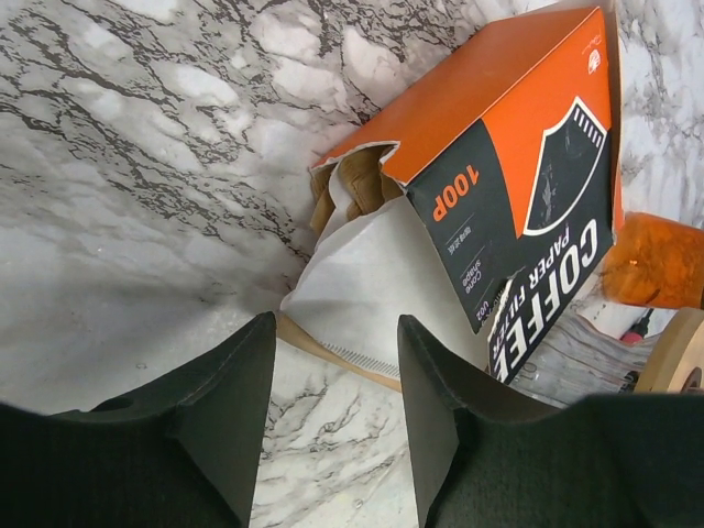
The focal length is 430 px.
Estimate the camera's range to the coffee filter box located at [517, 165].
The coffee filter box located at [517, 165] sits about 16.2 centimetres away.
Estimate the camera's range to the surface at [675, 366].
The surface at [675, 366] sits about 19.0 centimetres away.
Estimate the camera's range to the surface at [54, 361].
The surface at [54, 361] sits about 12.8 centimetres away.
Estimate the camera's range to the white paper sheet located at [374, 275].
The white paper sheet located at [374, 275] sits about 15.4 centimetres away.
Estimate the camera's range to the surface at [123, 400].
The surface at [123, 400] sits about 7.6 centimetres away.
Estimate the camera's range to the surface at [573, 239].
The surface at [573, 239] sits about 21.7 centimetres away.
